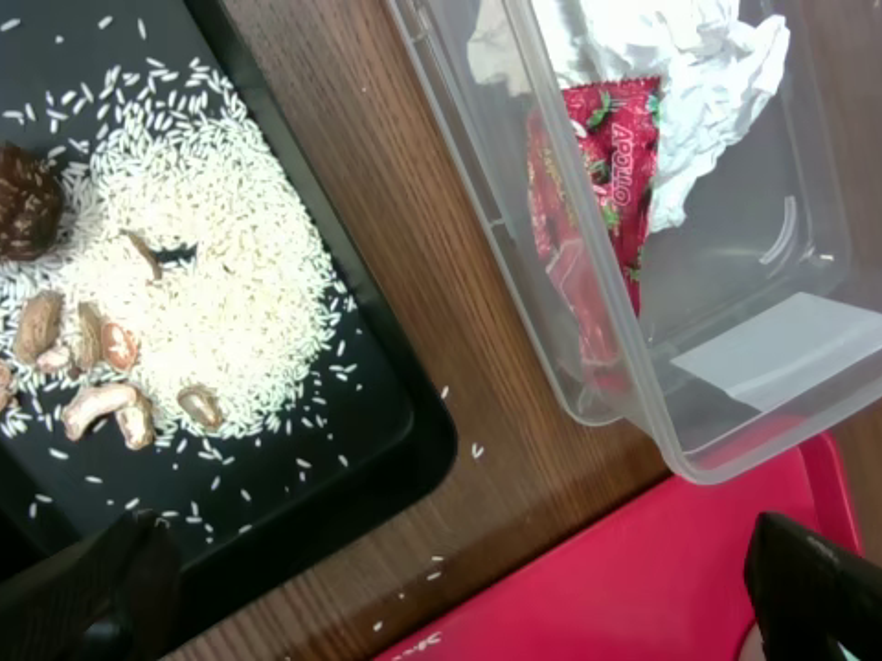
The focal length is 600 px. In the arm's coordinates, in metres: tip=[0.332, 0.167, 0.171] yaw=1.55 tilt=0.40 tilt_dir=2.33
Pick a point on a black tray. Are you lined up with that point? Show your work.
Black tray: at (390, 428)
Going straight down, the gripper lands at: (344, 337)
Offset right in the picture ≈ 0.021 m
Offset up in the picture ≈ -0.045 m
Picture right, in the arm's axes = (cos(yaw), sin(yaw)) = (cos(1.55), sin(1.55)) = (0.021, 1.000)
Picture up, in the arm's axes = (-sin(yaw), cos(yaw)) = (-1.000, 0.021)
Move = offset right × picture right + offset up × picture up = 0.021 × (0.021, 1.000) + (-0.045) × (-1.000, 0.021) = (0.045, 0.020) m
New position = tip + move = (0.332, 0.167) + (0.045, 0.020) = (0.377, 0.187) m
Distance to move = √(0.045² + 0.020²) = 0.049 m
Lined up (within 0.02 m)? 0.049 ≥ 0.02, so no
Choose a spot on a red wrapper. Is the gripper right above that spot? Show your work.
Red wrapper: at (610, 107)
Going straight down, the gripper lands at: (344, 337)
Offset right in the picture ≈ 0.111 m
Offset up in the picture ≈ 0.100 m
Picture right, in the arm's axes = (cos(yaw), sin(yaw)) = (cos(1.55), sin(1.55)) = (0.021, 1.000)
Picture up, in the arm's axes = (-sin(yaw), cos(yaw)) = (-1.000, 0.021)
Move = offset right × picture right + offset up × picture up = 0.111 × (0.021, 1.000) + 0.100 × (-1.000, 0.021) = (-0.098, 0.113) m
New position = tip + move = (0.332, 0.167) + (-0.098, 0.113) = (0.234, 0.280) m
Distance to move = √((-0.098)² + 0.113²) = 0.150 m
Lined up (within 0.02 m)? 0.150 ≥ 0.02, so no
